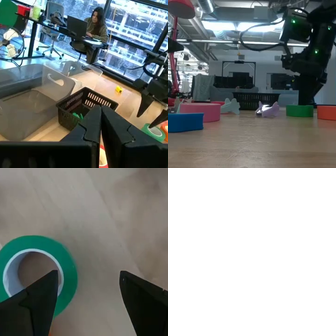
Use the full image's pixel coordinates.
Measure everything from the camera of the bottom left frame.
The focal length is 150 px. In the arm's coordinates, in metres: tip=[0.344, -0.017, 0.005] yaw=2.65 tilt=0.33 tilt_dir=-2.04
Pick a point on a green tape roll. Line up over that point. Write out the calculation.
Green tape roll: at (34, 276)
Where the gripper would land: (89, 272)
Offset right in the image ≈ -0.048 m
Offset up in the image ≈ -0.004 m
Image right, in the arm's axes = (cos(yaw), sin(yaw)) = (cos(2.65), sin(2.65)) = (-0.882, 0.472)
Image up, in the arm's axes = (-sin(yaw), cos(yaw)) = (-0.472, -0.882)
Move = offset right * image right + offset up * image up = -0.048 * (-0.882, 0.472) + (-0.004) * (-0.472, -0.882) = (0.044, -0.019) m
Goal = tip + move = (0.344, -0.017) + (0.044, -0.019) = (0.388, -0.036) m
Distance to move = sqrt(0.044^2 + (-0.019)^2) = 0.048 m
Lined up to begin with (within 0.02 m)? 0.048 >= 0.02, so no
